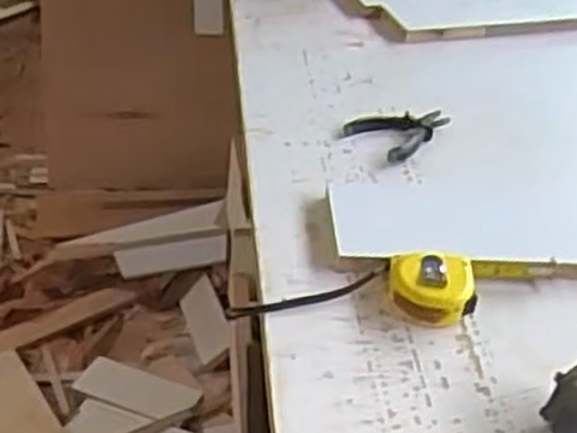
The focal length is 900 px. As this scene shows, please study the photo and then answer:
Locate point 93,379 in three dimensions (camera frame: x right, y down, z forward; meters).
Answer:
(-0.360, 0.300, 1.658)

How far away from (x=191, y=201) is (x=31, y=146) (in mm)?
487

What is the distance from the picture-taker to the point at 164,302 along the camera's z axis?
1.851 meters

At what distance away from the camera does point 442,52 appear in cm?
110.2

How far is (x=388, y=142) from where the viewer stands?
92.5 cm

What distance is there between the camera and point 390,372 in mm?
667

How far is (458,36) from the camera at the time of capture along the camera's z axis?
1.143 m

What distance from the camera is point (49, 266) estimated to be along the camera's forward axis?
1.862m

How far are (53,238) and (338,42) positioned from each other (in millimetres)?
1089

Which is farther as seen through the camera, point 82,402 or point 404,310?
point 82,402

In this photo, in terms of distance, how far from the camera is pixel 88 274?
186.2 cm

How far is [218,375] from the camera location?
167.7cm

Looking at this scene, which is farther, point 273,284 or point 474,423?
point 273,284

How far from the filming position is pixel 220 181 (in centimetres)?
208.8

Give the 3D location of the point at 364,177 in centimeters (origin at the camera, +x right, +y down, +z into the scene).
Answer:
(7.4, -3.8, 87.7)

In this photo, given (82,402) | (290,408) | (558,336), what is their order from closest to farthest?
(290,408), (558,336), (82,402)

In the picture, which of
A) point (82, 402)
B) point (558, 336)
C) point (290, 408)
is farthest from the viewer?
point (82, 402)

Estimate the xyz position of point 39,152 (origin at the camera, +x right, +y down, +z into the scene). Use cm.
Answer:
(-64.0, -16.5, 230.8)

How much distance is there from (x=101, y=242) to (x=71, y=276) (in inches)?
4.32

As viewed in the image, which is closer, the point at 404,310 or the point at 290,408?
the point at 290,408

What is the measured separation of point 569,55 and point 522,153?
11.33 inches

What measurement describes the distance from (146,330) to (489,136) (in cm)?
104.4

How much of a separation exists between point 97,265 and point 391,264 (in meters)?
1.242
